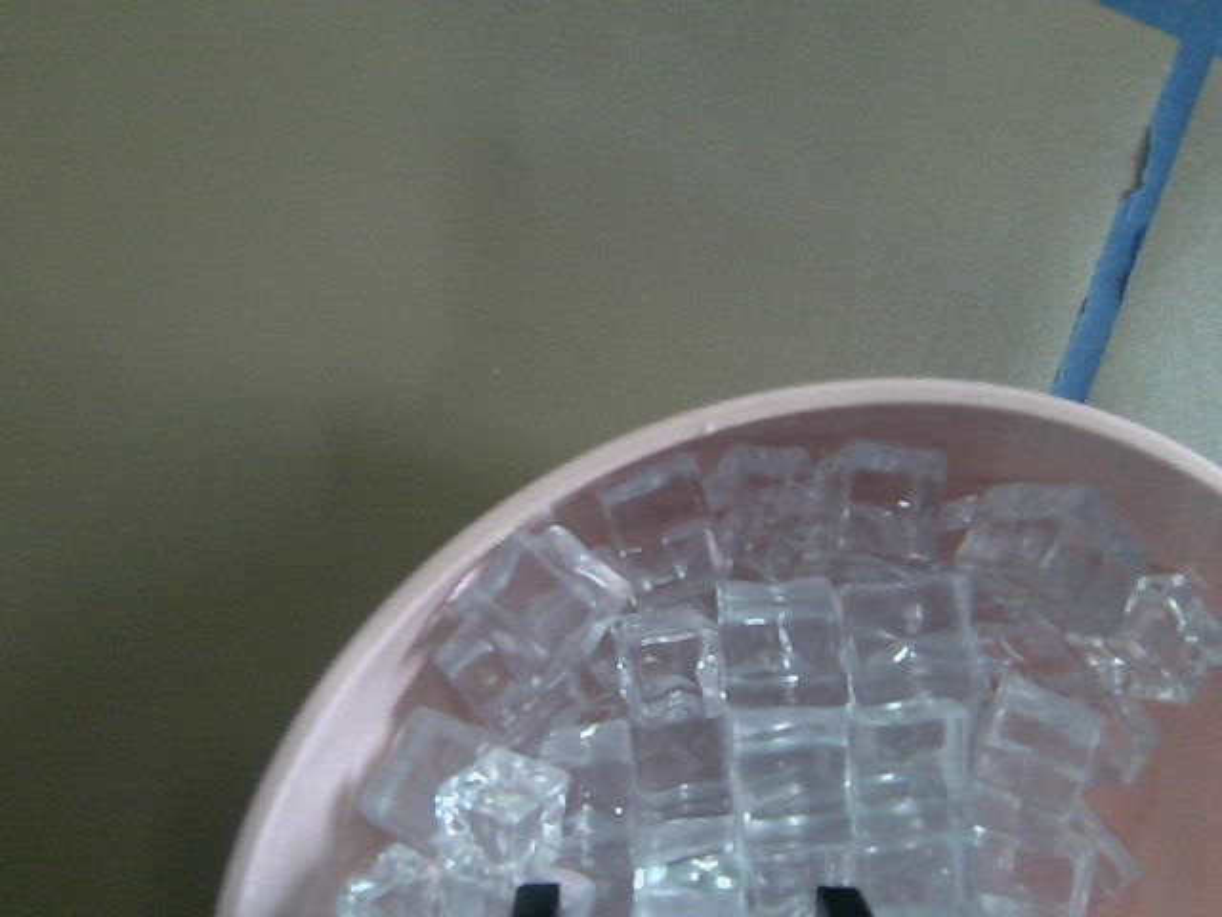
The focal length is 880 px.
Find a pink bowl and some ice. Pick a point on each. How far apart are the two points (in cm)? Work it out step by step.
Pink bowl: pixel (302, 839), depth: about 15.0 cm
Ice: pixel (783, 631), depth: about 17.4 cm
Offset in the image plane: about 9.2 cm
Depth offset = 17.4 - 15.0 = 2.4 cm
Distance = sqrt(offset in the image plane^2 + depth offset^2) = sqrt(9.2^2 + 2.4^2) = 9.5 cm
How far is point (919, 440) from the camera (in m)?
0.164
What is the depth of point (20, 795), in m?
0.218
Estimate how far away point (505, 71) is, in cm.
21.0
